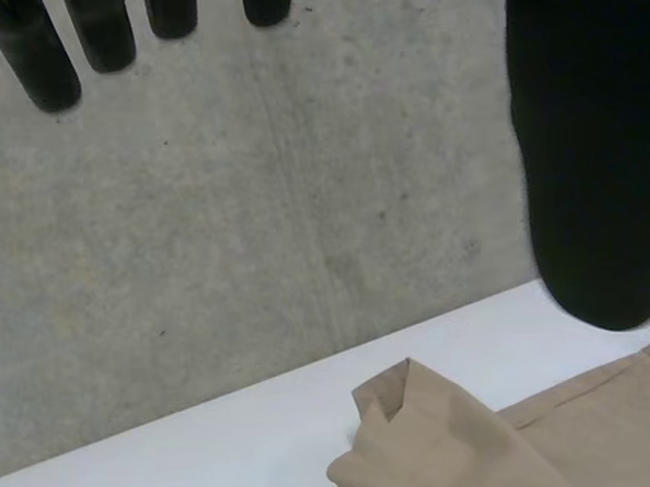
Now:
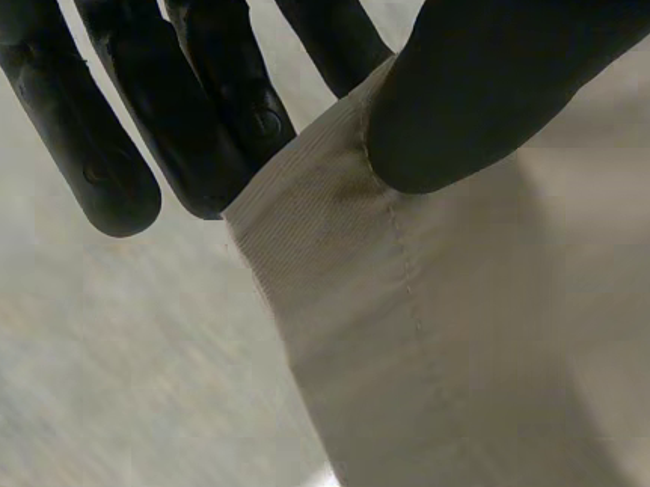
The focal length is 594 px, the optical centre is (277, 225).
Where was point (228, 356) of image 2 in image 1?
[111, 265]
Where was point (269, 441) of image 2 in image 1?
[117, 363]
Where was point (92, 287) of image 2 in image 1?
[5, 141]
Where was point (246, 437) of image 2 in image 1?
[96, 351]
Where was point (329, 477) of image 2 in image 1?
[160, 421]
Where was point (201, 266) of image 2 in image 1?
[120, 167]
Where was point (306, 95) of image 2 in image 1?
[291, 50]
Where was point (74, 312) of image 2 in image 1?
out of view
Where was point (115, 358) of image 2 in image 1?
out of view
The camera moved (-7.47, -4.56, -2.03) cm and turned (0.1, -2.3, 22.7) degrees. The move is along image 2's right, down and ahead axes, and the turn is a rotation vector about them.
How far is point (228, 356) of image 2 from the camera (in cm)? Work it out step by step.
Match in image 1: (111, 265)
Lens distortion: small
With the camera's turn undone = (111, 265) rotated by (-0.1, 2.3, -22.7) degrees = (164, 321)
Shift in x = 164 - 228 = -64 px
Pixels from centre = 164 - 277 = -113 px
Depth = (focal length * move right - pixels from centre * move ahead) / shift = (594 * (-7.47) - (-113) * (-2.03)) / (-64) = (-4437.18 - 229.39) / (-64) = -4666.57 / (-64) = 72.9 cm
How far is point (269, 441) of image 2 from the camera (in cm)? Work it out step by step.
Match in image 1: (117, 363)
Lens distortion: small
With the camera's turn undone = (117, 363) rotated by (-0.1, 2.3, -22.7) degrees = (207, 409)
Shift in x = 207 - 269 = -62 px
Pixels from centre = 207 - 277 = -70 px
Depth = (focal length * move right - pixels from centre * move ahead) / shift = (594 * (-7.47) - (-70) * (-2.03)) / (-62) = (-4437.18 - 142.1) / (-62) = -4579.28 / (-62) = 73.9 cm
